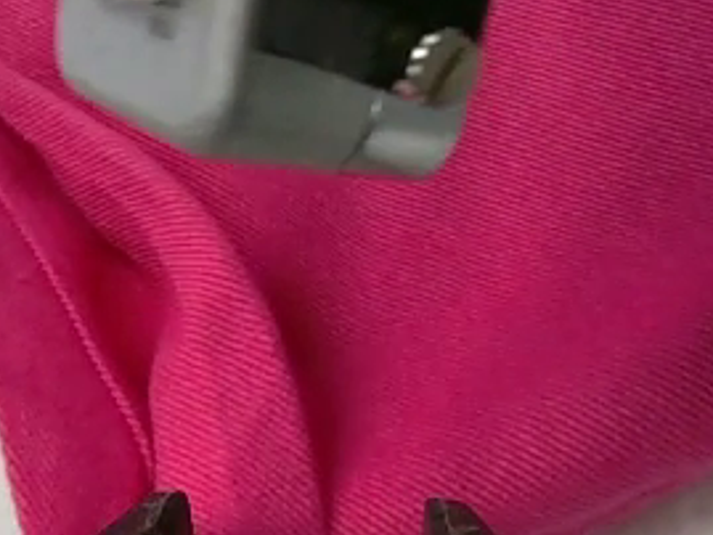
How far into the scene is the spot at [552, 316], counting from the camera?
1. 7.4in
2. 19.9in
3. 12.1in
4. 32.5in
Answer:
1.
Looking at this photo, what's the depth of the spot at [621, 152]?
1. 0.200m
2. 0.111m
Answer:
1.
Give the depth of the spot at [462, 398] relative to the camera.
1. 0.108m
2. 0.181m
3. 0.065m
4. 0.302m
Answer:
2.
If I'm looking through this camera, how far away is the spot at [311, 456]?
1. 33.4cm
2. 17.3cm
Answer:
2.
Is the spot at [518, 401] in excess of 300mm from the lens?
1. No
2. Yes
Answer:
1.
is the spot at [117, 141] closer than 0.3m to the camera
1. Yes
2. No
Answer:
1.
